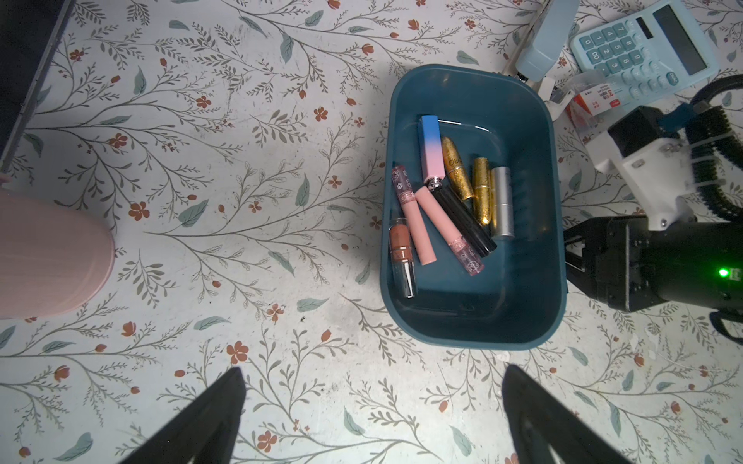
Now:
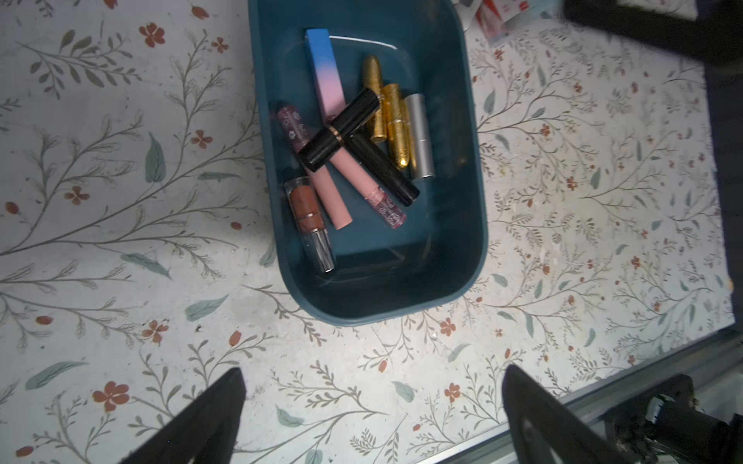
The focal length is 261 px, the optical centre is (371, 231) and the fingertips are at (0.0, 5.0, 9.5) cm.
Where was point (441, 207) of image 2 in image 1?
[518, 265]
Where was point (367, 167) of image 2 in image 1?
[452, 218]
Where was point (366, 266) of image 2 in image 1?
[441, 303]
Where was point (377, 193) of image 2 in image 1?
[460, 241]
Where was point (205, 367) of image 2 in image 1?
[300, 352]
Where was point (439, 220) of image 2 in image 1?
[515, 277]
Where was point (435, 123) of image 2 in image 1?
[518, 192]
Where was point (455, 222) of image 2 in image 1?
[531, 281]
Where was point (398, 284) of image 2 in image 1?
[468, 326]
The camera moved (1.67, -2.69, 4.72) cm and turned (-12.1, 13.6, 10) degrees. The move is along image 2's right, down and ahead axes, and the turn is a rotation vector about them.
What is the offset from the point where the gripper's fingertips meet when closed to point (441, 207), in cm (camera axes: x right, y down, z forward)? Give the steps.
Match in image 1: (518, 265)
Lens distortion: small, but non-square pixels can throw off triangulation
Depth ≈ 26.0 cm
Right of the camera = (x − centre x) × depth / focal length = (441 − 371) × 26.0 / 261 = 7.0 cm
Down from the camera = (y − centre y) × depth / focal length = (207 − 231) × 26.0 / 261 = -2.4 cm
Offset = (right, down, depth) − fingertips = (7.0, -2.4, 26.0) − (0.0, 5.0, 9.5) = (7.0, -7.4, 16.5) cm
Would closing now pinch that exact spot? no
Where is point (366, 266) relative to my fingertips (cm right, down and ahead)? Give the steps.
Match in image 1: (441, 303)
Lens distortion: small, but non-square pixels can throw off triangulation
Depth ≈ 24.5 cm
Right of the camera ≈ -0.4 cm
Down from the camera ≈ 3.0 cm
Offset = (right, down, depth) − fingertips = (-0.4, 3.0, 24.5) − (0.0, 5.0, 9.5) = (-0.4, -2.0, 15.0) cm
Would closing now pinch that exact spot? no
